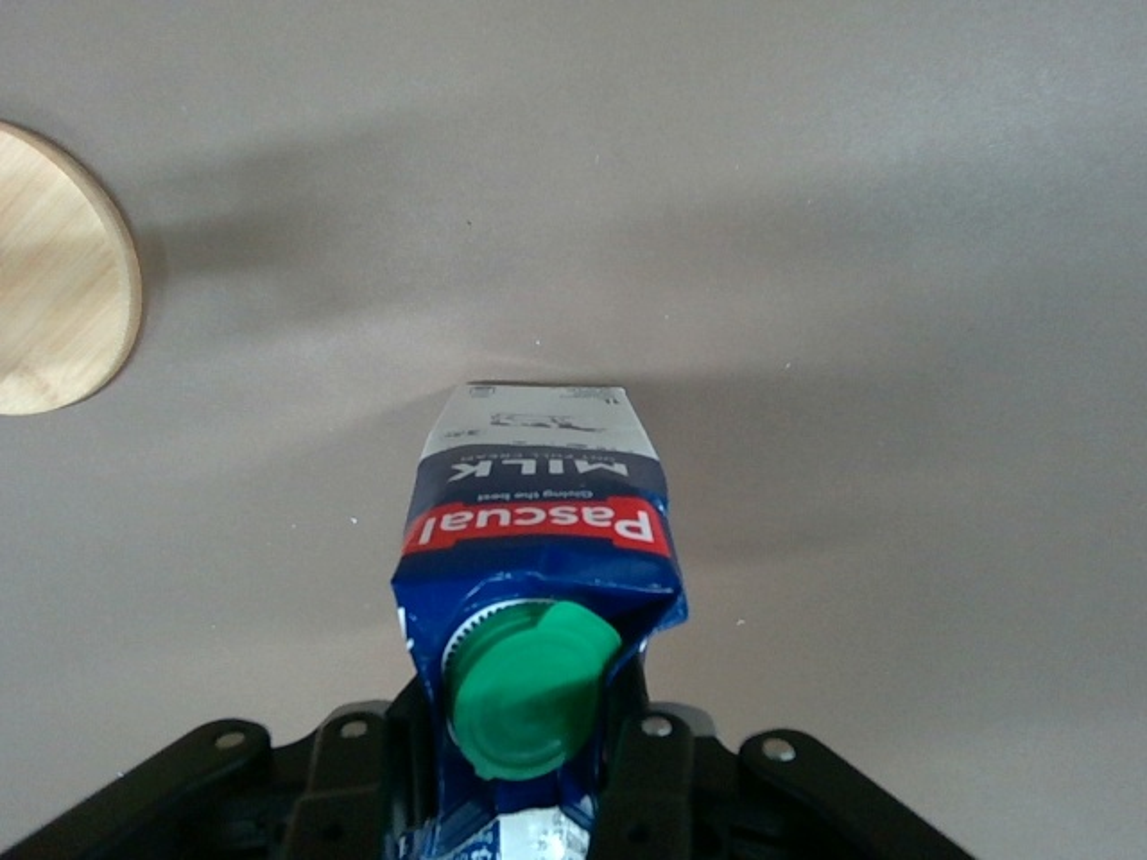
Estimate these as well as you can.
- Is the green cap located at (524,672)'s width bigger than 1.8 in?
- no
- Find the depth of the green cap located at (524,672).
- 4.7 in
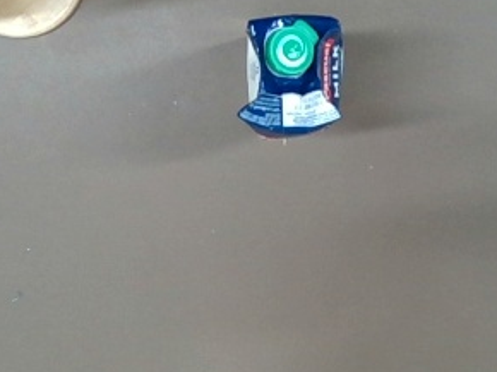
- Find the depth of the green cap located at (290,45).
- 16.4 in
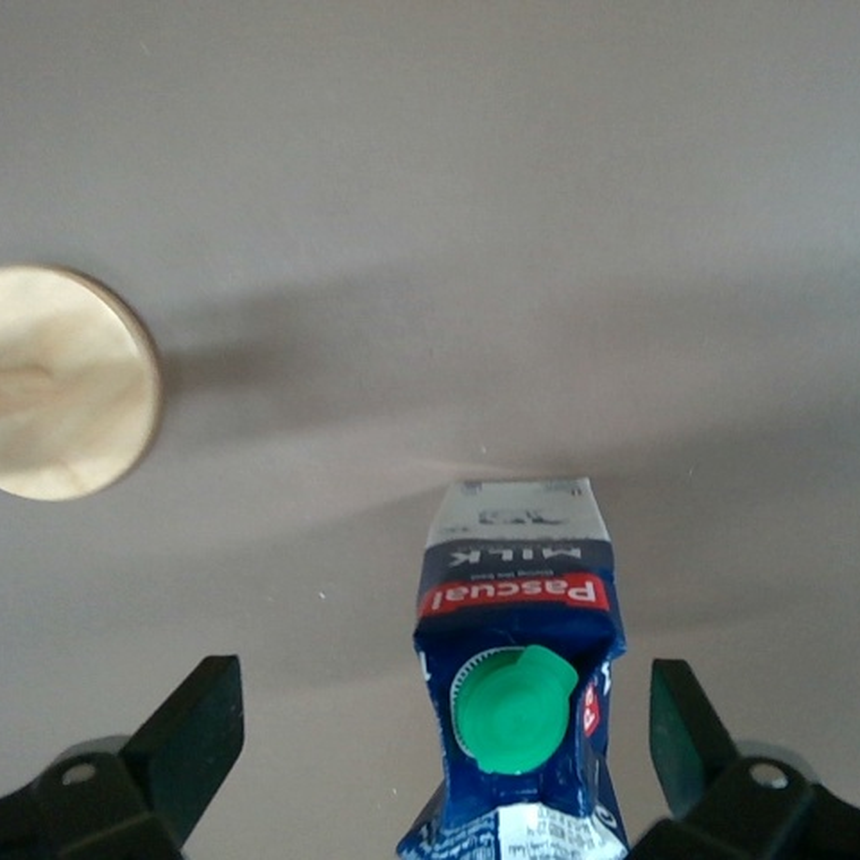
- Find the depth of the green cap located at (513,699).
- 6.9 in
